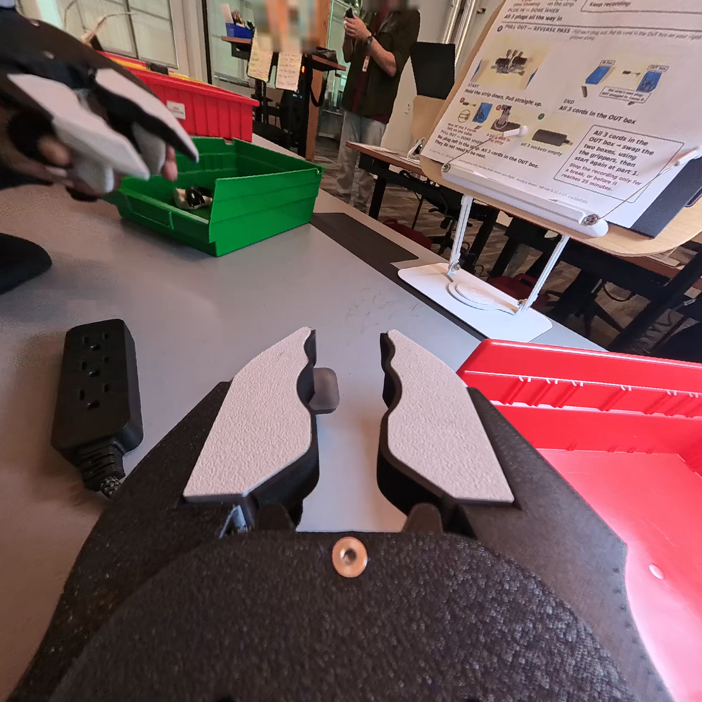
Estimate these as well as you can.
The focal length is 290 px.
(1) I need to know: is point (458, 507) nearer the camera than point (682, 354) is? True or false?
Solution: true
(2) distance camera point (355, 78)
Solution: Close to 2.268m.
(3) In this image, which is closer: point (678, 230) or point (474, 453)?
Solution: Point (474, 453) is closer.
(4) distance camera point (98, 422)
Solution: 0.176m, roughly.
